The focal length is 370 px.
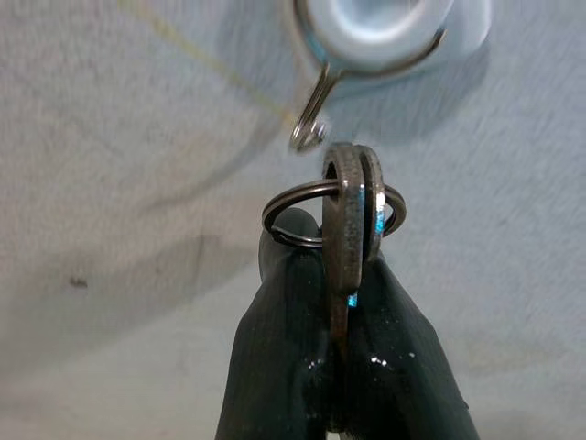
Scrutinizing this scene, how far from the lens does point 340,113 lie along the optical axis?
0.109 m

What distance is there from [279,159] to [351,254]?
65 mm

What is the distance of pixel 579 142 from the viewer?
110mm

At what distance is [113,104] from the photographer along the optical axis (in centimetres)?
11.5

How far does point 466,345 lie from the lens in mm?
174

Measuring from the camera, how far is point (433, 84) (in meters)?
0.103

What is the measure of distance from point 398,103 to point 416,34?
24 mm

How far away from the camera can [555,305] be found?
152 millimetres

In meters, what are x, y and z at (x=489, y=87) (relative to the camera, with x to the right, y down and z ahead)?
(0.055, -0.038, 0.102)

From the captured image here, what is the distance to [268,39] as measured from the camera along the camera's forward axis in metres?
0.098

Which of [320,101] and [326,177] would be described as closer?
[326,177]

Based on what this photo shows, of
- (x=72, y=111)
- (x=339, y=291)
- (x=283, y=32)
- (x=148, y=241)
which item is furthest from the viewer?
(x=148, y=241)

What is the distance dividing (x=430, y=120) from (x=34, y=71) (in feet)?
0.391

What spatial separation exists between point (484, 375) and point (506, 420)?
0.050m

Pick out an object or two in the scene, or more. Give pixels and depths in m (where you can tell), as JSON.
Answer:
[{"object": "grey wall", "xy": [118, 184], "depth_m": 0.136}, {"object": "hook", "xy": [310, 111], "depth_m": 0.108}, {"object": "thin split ring", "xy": [291, 221]}, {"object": "keys", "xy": [352, 214], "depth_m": 0.062}]

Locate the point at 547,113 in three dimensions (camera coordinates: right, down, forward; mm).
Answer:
(73, -32, 105)

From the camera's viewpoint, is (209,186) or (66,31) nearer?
(66,31)

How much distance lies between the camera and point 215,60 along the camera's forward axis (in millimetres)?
104
